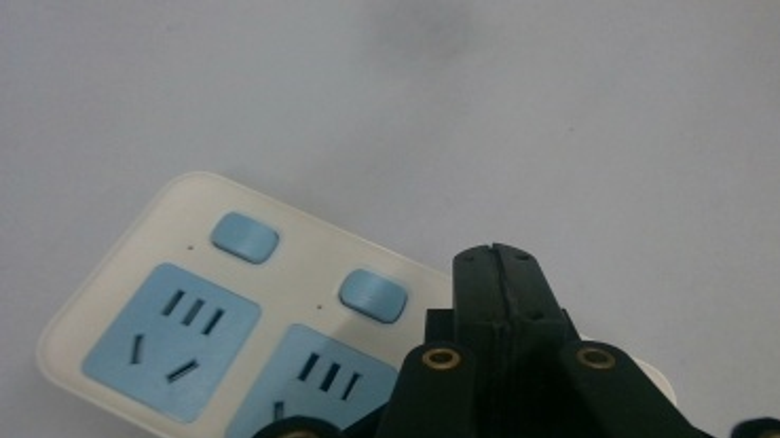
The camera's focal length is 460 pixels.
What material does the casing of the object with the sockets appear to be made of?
Hard, smooth plastic
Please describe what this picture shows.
The picture shows a dark gripper in front of a cream-coloured power strip with light blue socket panels and light blue switches.
how wide would u say the rounded blue rocker switch located at (244, 233) is
I need it in centimetres.
My estimate is 1.1 cm.
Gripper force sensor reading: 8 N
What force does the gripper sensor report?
The gripper force sensor reports 8 N.
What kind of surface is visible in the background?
The background is a plain, pale grey surface.
The rounded blue rocker switch located at (244, 233) is how far from the camera (centimetres)?
It's about 13.6 cm away.
